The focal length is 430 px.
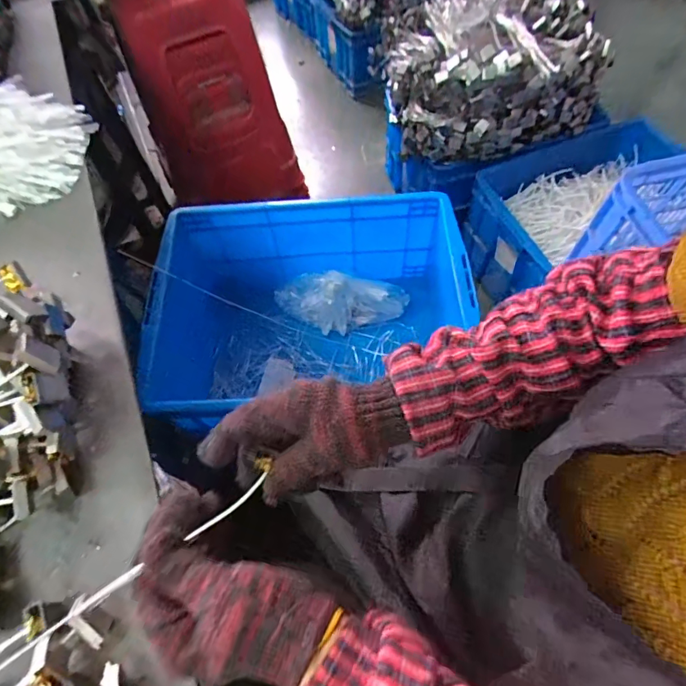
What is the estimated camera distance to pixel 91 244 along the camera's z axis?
0.569 metres

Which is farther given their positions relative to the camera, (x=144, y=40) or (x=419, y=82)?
(x=419, y=82)

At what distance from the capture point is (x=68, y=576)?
1.275ft

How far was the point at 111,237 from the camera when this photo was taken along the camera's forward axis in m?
1.334

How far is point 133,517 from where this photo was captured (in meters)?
0.411

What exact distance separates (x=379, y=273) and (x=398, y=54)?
64.6 cm

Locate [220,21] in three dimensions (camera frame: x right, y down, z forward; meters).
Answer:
(-0.307, -0.808, 1.088)

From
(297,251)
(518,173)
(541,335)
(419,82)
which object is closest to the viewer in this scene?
(541,335)

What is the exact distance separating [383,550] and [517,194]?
3.818 feet

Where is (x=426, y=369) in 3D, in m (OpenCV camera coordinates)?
(0.062, 0.019, 0.322)

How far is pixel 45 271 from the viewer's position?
561 millimetres

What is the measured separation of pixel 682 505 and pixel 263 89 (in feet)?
4.211

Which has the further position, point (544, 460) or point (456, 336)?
point (456, 336)

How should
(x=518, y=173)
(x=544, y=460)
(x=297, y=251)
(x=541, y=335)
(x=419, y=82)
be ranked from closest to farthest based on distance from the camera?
(x=544, y=460) < (x=541, y=335) < (x=297, y=251) < (x=419, y=82) < (x=518, y=173)

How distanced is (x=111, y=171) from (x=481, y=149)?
104.2 cm

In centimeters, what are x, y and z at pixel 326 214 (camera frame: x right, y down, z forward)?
(-3.2, -25.6, 86.2)

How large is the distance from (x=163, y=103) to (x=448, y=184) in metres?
0.808

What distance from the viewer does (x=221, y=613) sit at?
10.32 inches

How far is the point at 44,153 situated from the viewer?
609 millimetres

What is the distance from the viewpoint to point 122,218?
4.349 feet

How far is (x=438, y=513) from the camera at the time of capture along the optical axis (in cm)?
42.9

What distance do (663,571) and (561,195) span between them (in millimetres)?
1259

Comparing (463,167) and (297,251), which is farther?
(463,167)
